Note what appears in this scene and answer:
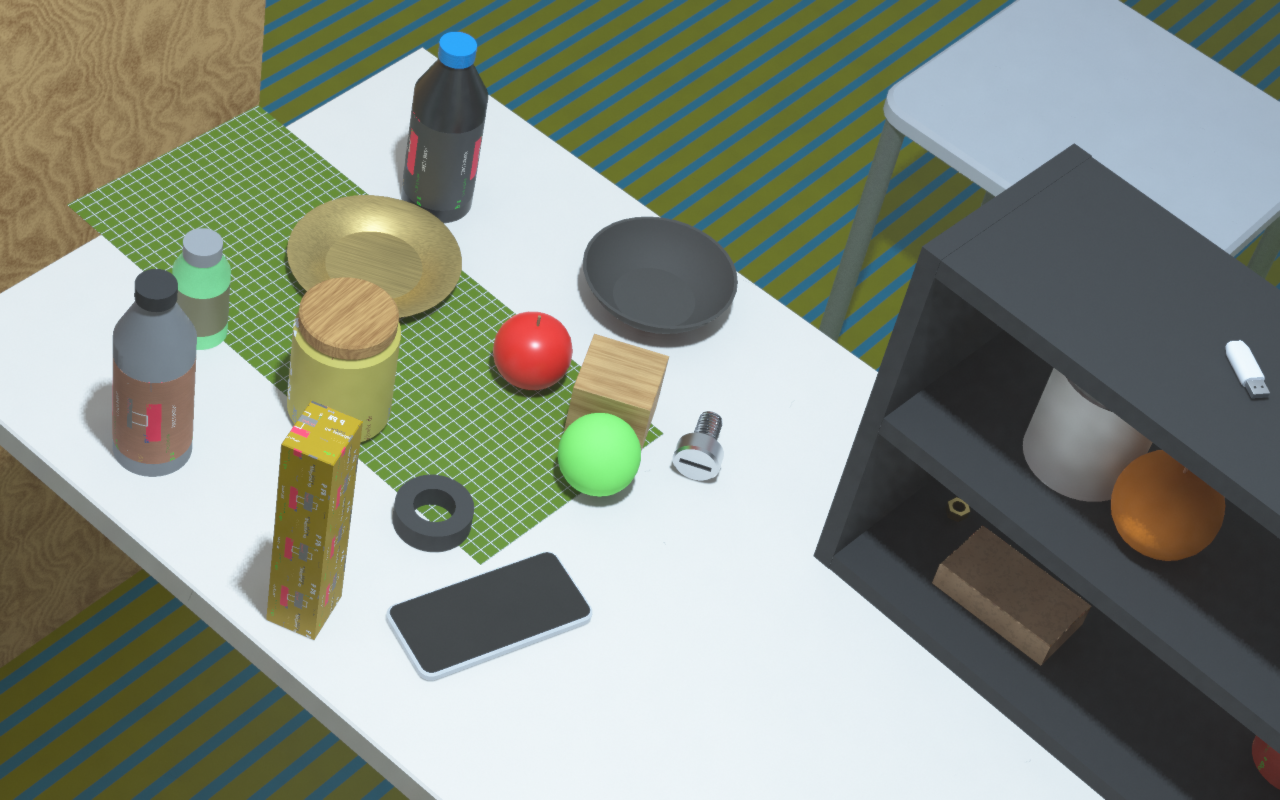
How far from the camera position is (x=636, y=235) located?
200.7 centimetres

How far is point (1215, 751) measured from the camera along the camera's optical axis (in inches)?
68.95

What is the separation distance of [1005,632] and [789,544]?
0.179 metres

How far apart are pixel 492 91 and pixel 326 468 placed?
1.944 metres

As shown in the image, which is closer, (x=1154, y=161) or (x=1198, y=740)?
(x=1198, y=740)

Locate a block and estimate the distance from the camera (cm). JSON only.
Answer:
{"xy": [619, 384], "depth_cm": 183.5}

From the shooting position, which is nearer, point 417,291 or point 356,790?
point 417,291

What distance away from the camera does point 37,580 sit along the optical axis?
260.8 cm

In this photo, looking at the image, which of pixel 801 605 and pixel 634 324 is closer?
pixel 801 605

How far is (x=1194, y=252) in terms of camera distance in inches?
64.24

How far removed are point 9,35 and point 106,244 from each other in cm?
23.9

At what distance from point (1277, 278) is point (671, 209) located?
0.894 meters

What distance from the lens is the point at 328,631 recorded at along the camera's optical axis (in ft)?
5.616

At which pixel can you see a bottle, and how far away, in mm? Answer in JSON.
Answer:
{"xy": [446, 131], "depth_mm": 1934}

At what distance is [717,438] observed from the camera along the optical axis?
187.1 centimetres

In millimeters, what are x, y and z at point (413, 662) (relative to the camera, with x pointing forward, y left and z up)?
(1700, 162, -187)

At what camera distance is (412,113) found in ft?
6.395

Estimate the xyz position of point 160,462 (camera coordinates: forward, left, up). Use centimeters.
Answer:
(176.8, 35.6, -4.6)

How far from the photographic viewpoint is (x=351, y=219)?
6.502 feet
